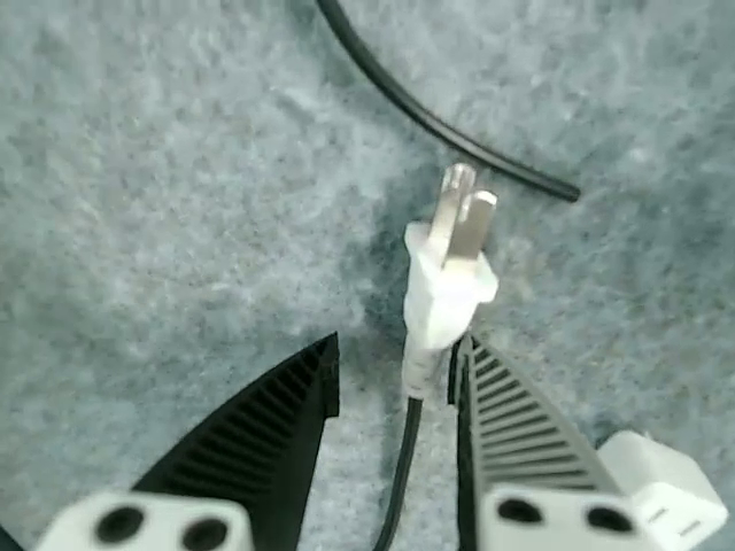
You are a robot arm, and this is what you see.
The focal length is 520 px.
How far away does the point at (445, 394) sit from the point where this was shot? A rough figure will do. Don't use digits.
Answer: Thirteen centimetres
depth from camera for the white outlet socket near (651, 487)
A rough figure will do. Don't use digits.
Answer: Thirteen centimetres
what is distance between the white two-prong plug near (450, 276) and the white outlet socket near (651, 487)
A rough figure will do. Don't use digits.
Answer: Eight centimetres
